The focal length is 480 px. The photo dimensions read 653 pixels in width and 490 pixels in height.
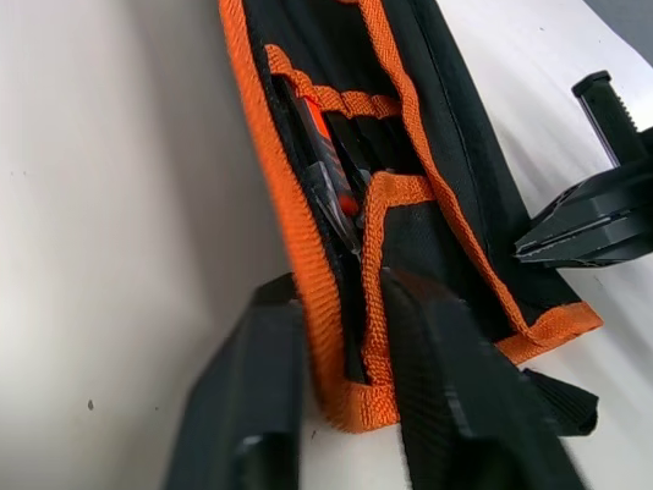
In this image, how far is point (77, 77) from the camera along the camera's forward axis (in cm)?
11.9

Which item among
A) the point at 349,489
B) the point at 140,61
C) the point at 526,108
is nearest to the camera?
the point at 349,489

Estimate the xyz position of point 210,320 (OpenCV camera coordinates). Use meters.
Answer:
(-0.025, 0.016, 0.103)

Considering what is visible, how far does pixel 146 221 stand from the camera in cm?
10.9

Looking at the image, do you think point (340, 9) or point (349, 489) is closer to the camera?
point (349, 489)

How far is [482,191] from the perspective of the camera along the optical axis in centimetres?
17.3

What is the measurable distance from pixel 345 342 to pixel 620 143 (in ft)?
0.55

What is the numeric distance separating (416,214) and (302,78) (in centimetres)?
5.4

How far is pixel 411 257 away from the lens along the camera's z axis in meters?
0.13

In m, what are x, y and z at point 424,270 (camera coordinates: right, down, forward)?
(0.027, 0.007, 0.134)

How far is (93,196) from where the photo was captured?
0.346 ft

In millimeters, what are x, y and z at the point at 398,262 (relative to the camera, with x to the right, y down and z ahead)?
(18, 4, 127)

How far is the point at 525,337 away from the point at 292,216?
0.285 feet

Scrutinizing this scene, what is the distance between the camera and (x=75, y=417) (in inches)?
3.26

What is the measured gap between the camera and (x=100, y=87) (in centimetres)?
12.1

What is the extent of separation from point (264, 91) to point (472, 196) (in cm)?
8.7

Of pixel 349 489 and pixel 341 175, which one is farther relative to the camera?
pixel 341 175

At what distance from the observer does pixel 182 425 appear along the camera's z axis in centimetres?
6.3

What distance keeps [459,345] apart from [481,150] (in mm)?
124

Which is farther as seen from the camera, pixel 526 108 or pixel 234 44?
pixel 526 108

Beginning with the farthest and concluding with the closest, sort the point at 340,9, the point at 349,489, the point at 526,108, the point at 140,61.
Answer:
the point at 526,108
the point at 340,9
the point at 140,61
the point at 349,489

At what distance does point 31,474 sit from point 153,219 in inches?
2.20

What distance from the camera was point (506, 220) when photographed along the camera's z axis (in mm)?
176
